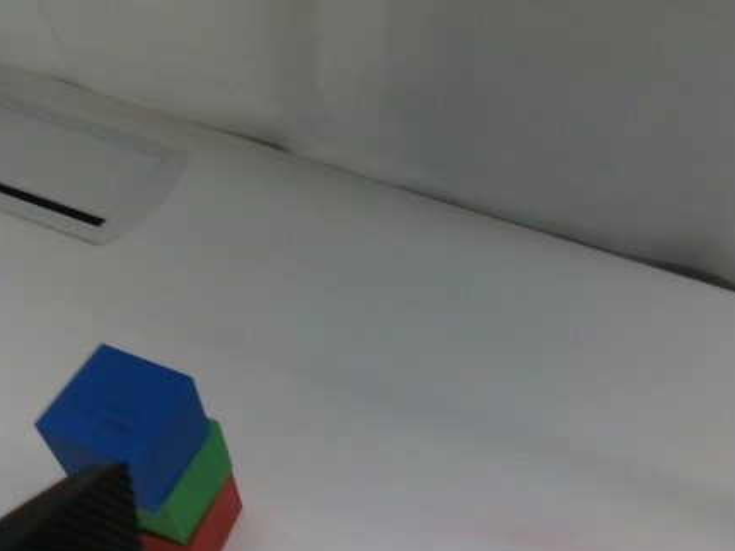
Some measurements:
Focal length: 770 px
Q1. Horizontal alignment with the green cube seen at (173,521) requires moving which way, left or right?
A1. Left, as far as I can tell.

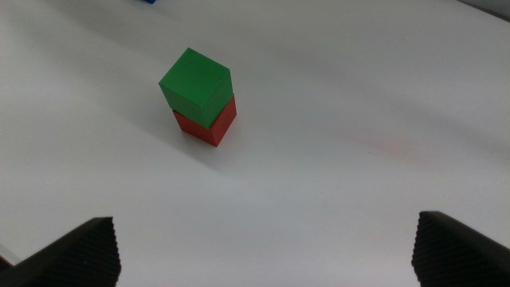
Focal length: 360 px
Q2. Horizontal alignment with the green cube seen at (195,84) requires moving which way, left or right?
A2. Left, as far as I can tell.

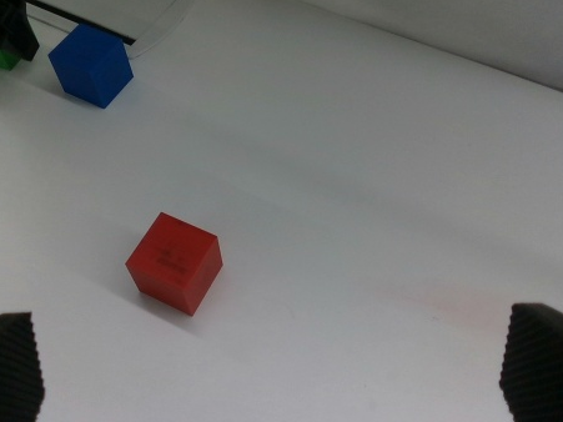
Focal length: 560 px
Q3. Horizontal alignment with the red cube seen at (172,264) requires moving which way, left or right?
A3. Left, as far as I can tell.

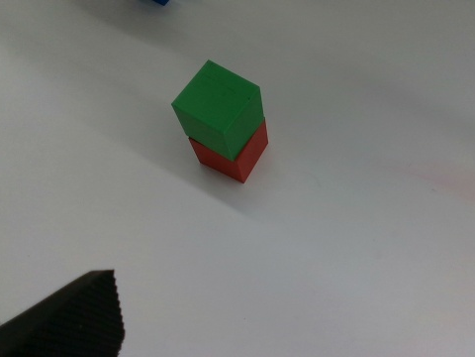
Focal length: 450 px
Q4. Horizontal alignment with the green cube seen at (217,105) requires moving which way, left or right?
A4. Left, as far as I can tell.

